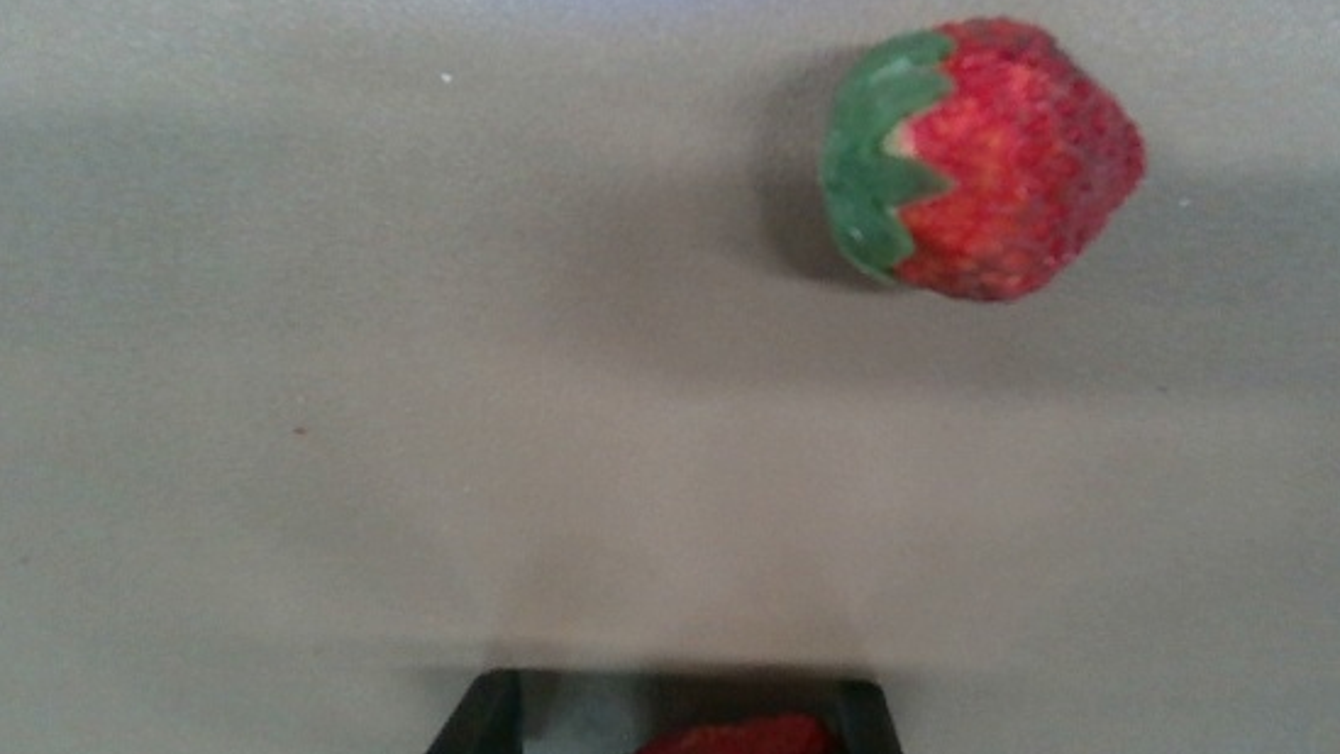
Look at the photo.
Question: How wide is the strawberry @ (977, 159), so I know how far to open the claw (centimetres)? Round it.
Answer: 3 centimetres

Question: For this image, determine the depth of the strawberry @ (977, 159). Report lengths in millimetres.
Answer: 99 millimetres

